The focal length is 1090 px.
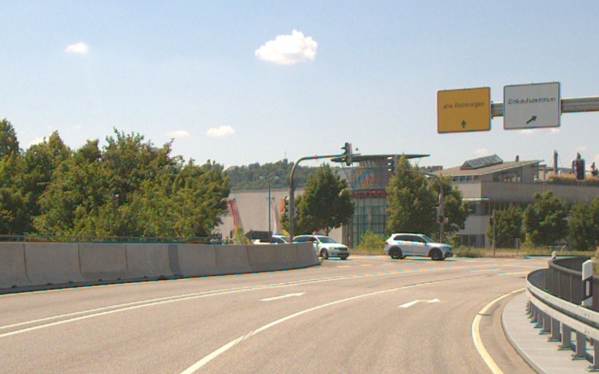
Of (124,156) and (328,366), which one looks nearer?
(328,366)

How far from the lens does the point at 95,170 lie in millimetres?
58401

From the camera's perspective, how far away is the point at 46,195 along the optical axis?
66.1 m

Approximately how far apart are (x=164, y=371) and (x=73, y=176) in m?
47.5

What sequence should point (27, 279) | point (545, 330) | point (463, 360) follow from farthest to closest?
point (27, 279), point (545, 330), point (463, 360)

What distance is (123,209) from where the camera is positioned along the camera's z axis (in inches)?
2220

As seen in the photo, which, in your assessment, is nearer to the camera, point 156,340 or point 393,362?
point 393,362

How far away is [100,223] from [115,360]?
34259 millimetres

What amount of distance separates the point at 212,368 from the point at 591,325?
468cm

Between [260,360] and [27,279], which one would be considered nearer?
[260,360]

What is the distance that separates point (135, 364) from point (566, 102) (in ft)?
133

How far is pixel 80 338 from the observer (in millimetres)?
16686

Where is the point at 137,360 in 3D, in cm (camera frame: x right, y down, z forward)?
(-210, 214, 1399)

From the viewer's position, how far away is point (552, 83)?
51.2 m

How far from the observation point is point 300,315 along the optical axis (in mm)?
23046

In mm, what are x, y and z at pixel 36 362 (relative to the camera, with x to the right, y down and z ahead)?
(-3307, 2102, 13533)

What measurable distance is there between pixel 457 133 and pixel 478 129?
1.09m

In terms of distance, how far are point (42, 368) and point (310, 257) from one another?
43280 millimetres

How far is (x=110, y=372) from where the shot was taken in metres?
12.7

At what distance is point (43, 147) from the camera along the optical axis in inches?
2708

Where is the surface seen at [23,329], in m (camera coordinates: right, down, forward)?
(-4.57, 2.26, 17.81)

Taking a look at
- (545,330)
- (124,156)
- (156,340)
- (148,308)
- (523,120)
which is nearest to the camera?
(156,340)

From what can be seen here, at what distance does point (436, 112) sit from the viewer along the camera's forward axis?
56.1 meters
